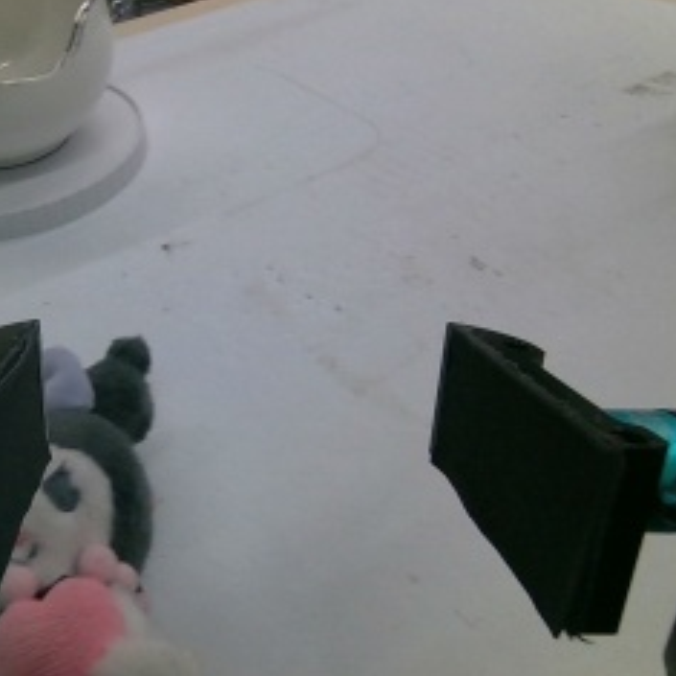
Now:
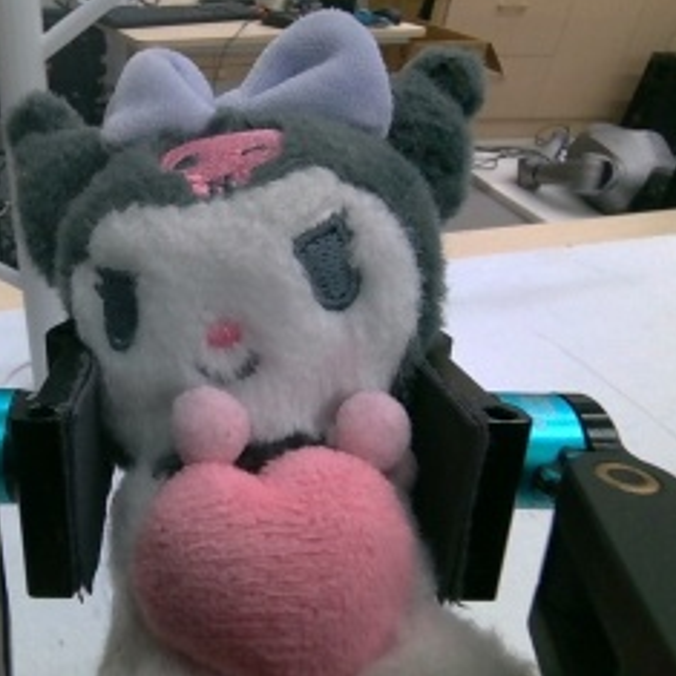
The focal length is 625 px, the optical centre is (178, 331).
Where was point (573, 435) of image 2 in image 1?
on the gripper
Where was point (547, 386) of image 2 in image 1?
[259, 109]
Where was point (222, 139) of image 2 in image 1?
out of view
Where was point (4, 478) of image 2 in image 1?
on the gripper
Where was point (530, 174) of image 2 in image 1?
out of view
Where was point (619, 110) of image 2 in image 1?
out of view
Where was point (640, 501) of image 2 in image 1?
on the gripper
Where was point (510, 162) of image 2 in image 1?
out of view
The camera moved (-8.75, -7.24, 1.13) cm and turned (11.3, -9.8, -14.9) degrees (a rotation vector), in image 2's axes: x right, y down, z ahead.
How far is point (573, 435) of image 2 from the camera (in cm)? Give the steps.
Same point in image 1: it moves with the camera, so can't triangulate
Depth ~ 7.7 cm
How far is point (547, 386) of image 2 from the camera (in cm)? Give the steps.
Same point in image 1: (259, 109)
Lens distortion: small
With the camera's turn undone = (259, 109) rotated by (-11.3, 9.8, 14.9) degrees = (403, 274)
Shift in x = 403 - 547 = -144 px
Pixels from centre = 403 - 178 = 225 px
Depth = (focal length * move right - pixels from centre * move ahead) / shift = (625 * (-8.75) - 225 * 1.13) / (-144) = (-5468.75 - 254.25) / (-144) = -5723 / (-144) = 39.7 cm
